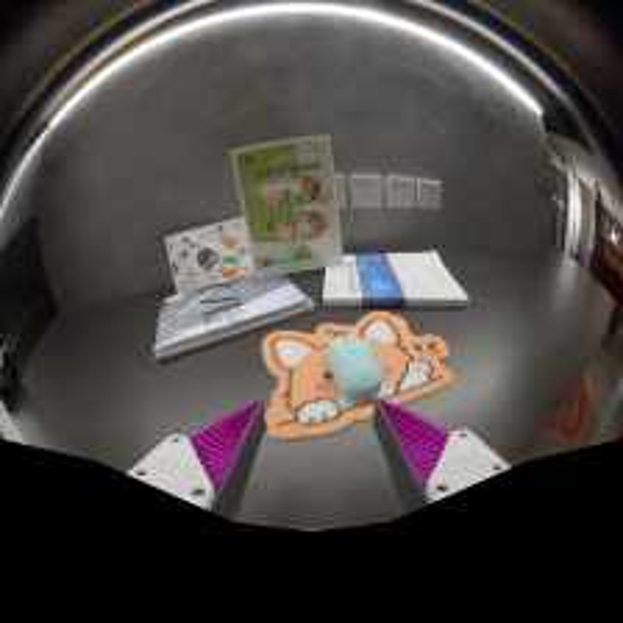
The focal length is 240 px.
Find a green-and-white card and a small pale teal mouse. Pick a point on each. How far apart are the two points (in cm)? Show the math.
Green-and-white card: pixel (287, 190), depth: about 48.3 cm
Small pale teal mouse: pixel (354, 368), depth: about 27.5 cm
Gap across the image: about 34.4 cm
Depth gap = 48.3 - 27.5 = 20.8 cm
Distance = sqrt(gap across the image^2 + depth gap^2) = sqrt(34.4^2 + 20.8^2) = 40.2 cm
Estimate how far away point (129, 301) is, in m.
0.567
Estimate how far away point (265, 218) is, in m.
0.511
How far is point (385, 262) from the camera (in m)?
0.566
